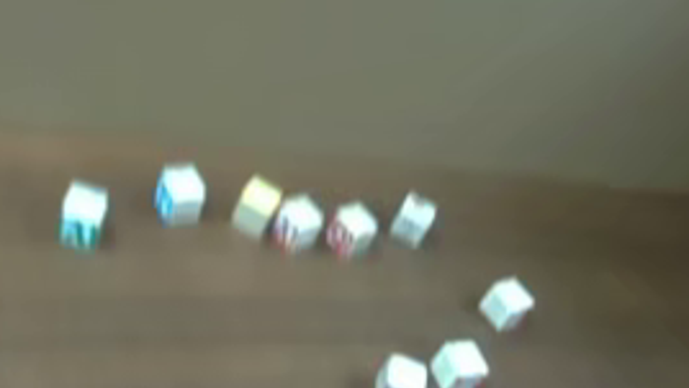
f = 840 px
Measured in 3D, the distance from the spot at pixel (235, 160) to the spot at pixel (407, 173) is 18.9 cm.
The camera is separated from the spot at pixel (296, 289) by 67.2 cm.
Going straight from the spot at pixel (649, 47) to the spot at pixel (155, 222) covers 52.5 cm.
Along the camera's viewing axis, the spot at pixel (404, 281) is 73.3 cm out.
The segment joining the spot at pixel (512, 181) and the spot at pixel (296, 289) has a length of 34.9 cm.
